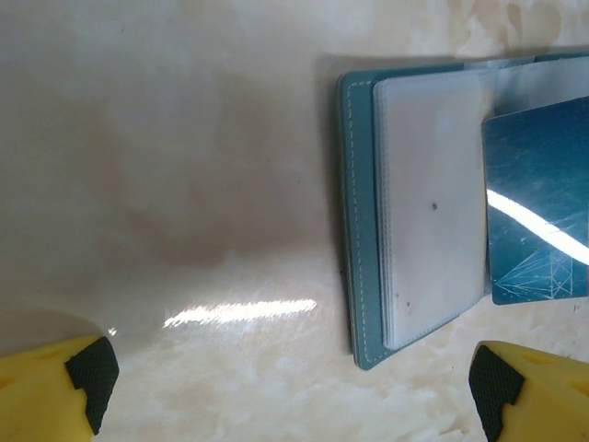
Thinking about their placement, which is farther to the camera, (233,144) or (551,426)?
(233,144)

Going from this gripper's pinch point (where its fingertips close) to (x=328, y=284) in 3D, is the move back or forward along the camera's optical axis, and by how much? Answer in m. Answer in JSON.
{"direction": "forward", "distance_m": 0.032}

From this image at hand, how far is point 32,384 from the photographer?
0.218ft

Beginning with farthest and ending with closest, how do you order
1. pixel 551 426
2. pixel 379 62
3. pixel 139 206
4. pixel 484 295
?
pixel 484 295, pixel 379 62, pixel 139 206, pixel 551 426

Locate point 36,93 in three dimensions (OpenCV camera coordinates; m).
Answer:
(-0.053, -0.028, 0.076)

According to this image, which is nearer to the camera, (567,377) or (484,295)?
(567,377)

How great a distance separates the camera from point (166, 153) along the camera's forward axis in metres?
0.091

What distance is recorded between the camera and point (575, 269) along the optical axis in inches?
5.94

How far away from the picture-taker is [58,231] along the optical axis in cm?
8.3

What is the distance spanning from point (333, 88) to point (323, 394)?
0.359 ft

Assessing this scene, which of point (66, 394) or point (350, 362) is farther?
point (350, 362)

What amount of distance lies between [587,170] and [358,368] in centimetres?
11.4

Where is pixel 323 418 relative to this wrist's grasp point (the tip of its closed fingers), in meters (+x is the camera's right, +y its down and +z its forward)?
(0.013, 0.041, 0.046)

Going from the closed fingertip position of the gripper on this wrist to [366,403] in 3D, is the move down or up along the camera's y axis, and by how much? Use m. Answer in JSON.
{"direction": "down", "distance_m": 0.041}

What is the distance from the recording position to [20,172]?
7.8 cm

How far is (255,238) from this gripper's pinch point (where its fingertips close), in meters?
0.035

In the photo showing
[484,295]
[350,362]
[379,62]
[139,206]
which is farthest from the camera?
[484,295]

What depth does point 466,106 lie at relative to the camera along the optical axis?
12.6 centimetres

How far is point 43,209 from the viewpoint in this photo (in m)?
0.081

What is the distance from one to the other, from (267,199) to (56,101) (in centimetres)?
5.7

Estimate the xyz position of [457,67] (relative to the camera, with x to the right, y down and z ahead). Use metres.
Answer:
(0.059, -0.054, 0.124)

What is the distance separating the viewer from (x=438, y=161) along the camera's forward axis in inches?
4.87

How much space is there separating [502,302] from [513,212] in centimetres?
4.5

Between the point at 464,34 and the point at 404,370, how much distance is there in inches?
5.38

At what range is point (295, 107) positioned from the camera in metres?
0.105

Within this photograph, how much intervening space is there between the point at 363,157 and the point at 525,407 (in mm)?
72

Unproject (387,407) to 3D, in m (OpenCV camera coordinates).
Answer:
(0.044, 0.081, 0.158)
